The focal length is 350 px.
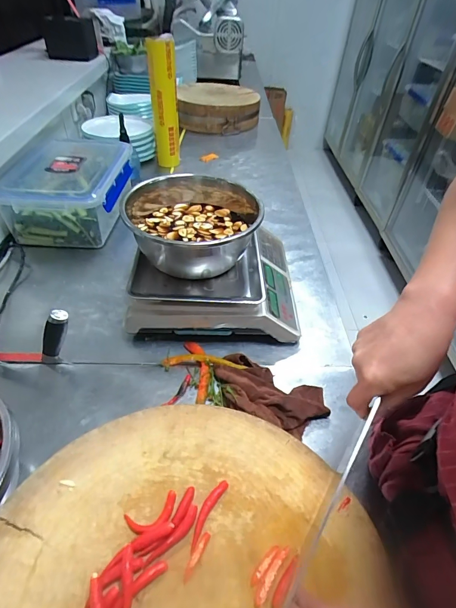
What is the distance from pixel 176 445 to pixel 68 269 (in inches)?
23.34

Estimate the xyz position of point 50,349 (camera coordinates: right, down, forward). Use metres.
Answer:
(-0.308, 0.078, 0.604)

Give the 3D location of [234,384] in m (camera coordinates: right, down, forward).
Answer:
(0.010, 0.131, 0.566)

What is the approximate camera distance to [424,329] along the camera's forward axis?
0.991 feet

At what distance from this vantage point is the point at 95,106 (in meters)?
1.506

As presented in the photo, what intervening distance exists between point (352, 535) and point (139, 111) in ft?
6.183

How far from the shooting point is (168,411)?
1.469 feet

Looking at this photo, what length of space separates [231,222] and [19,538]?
58.5 cm

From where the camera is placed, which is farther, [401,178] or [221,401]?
[401,178]

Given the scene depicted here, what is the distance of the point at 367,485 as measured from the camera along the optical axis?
419 mm

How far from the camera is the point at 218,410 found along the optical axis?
1.478 feet

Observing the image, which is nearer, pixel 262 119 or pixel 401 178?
pixel 262 119

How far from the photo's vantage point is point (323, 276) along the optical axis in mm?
870

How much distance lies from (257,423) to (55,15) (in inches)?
71.15

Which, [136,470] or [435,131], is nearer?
[136,470]

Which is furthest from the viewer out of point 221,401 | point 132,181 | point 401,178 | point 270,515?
point 401,178

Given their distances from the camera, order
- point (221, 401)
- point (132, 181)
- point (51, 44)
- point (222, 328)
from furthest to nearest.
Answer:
point (51, 44) → point (132, 181) → point (222, 328) → point (221, 401)

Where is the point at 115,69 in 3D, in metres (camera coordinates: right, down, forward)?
(-0.583, -1.214, 1.804)

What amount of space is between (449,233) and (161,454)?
0.394 metres

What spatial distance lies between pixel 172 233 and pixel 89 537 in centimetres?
48.9

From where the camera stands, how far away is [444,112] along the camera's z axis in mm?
1977

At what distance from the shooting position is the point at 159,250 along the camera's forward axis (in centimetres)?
61.6

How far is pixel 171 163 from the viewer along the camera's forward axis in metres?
1.367
